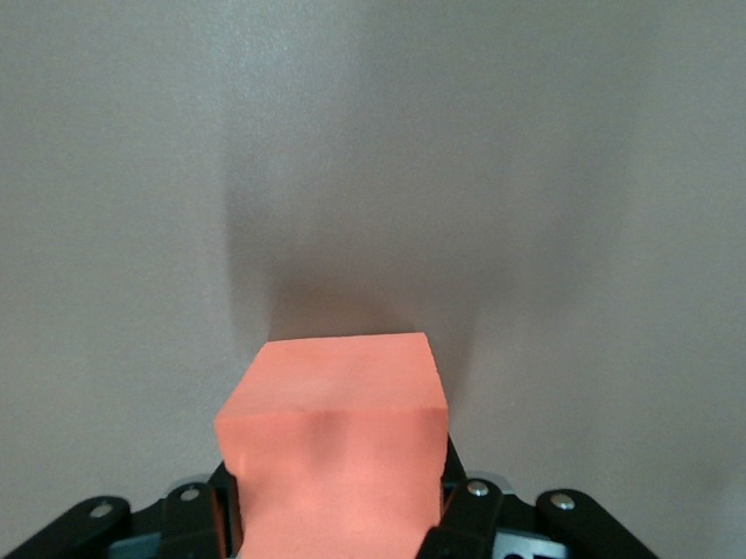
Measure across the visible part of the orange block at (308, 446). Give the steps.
Physical size ≈ 5.8 cm
Edges: (219, 446), (445, 446)
Size in the image = 445 - 219 = 226 px
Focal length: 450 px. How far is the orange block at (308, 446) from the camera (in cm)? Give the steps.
Distance = focal length * physical size / size in the image = 450 * 5.8 / 226 = 11.5 cm
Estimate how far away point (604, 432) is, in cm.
18.9
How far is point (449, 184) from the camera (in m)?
0.165
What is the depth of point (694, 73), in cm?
16.0
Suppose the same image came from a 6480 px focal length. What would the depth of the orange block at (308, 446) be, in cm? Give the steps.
Distance = focal length * physical size / size in the image = 6480 * 5.8 / 226 = 166.3 cm
